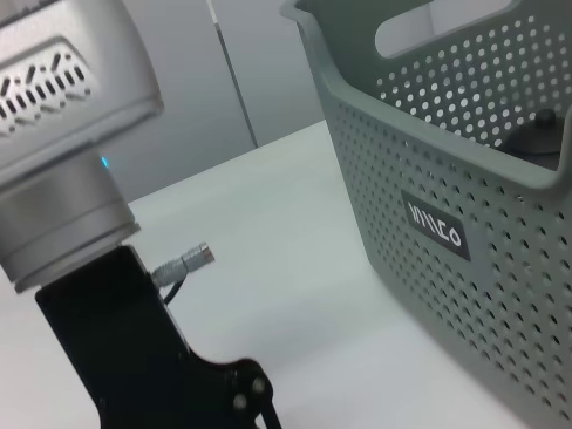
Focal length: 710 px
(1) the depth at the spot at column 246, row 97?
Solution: About 32.8 inches from the camera.
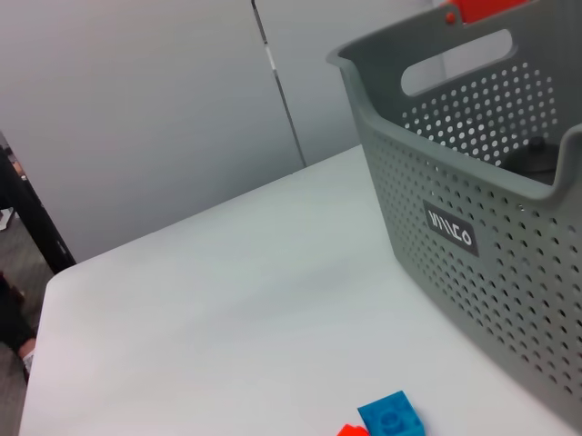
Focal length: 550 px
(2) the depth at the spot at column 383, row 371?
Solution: About 15.1 inches from the camera.
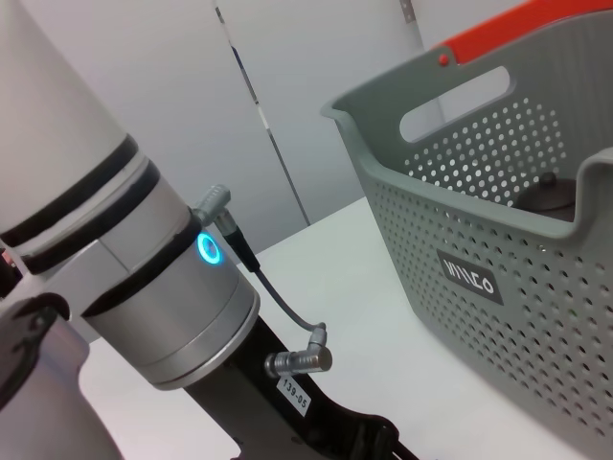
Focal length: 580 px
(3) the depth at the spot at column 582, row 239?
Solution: About 8.7 inches from the camera.
